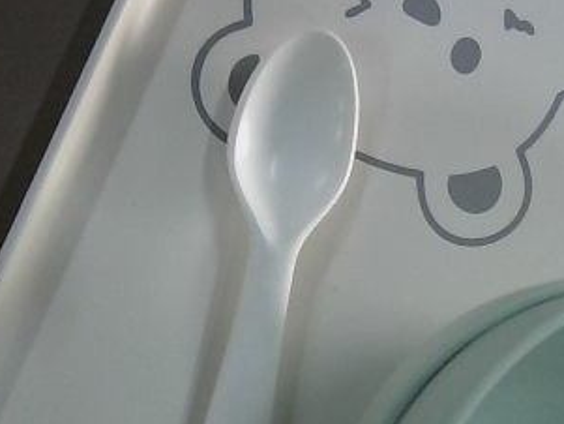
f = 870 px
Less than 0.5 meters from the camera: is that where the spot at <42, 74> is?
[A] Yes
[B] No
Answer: [A]
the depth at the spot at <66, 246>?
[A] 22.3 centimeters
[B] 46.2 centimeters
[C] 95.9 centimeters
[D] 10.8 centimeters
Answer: [A]
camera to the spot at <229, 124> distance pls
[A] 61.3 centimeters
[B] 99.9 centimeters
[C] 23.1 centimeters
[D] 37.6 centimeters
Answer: [C]
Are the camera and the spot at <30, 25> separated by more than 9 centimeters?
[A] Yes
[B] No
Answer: [A]
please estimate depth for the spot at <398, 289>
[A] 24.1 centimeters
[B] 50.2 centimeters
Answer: [A]
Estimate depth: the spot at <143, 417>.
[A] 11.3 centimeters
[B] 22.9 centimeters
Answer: [B]
